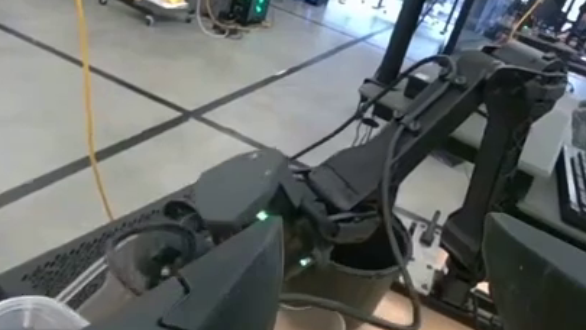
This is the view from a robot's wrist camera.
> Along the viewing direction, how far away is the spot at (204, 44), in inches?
154.6
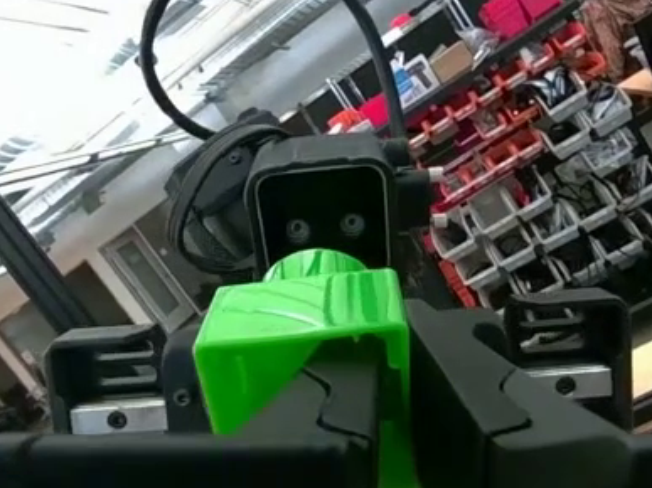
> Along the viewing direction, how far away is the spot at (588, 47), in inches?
76.3
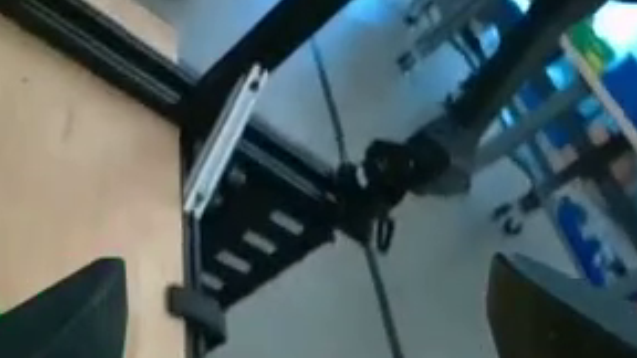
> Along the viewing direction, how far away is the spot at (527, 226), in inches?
154.5
